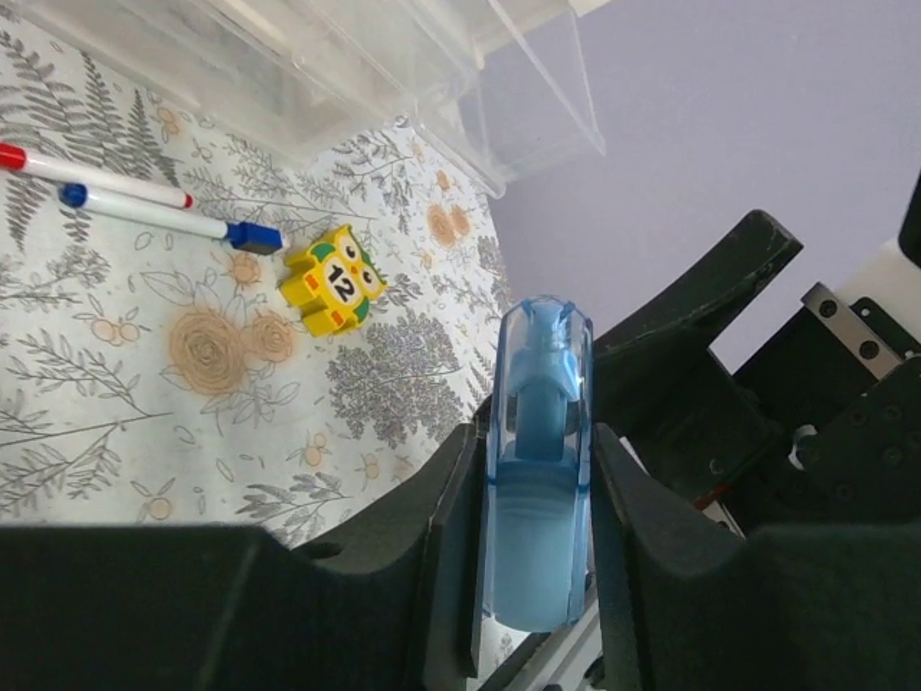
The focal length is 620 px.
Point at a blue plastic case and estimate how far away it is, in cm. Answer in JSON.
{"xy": [540, 477], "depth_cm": 13.6}
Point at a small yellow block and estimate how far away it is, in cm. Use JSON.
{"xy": [333, 282], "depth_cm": 36.4}
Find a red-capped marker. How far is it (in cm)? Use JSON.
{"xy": [61, 172], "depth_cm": 24.8}
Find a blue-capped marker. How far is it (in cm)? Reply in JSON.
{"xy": [170, 216], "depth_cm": 28.7}
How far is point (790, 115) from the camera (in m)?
0.608
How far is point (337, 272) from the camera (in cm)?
37.0
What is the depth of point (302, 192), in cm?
39.0
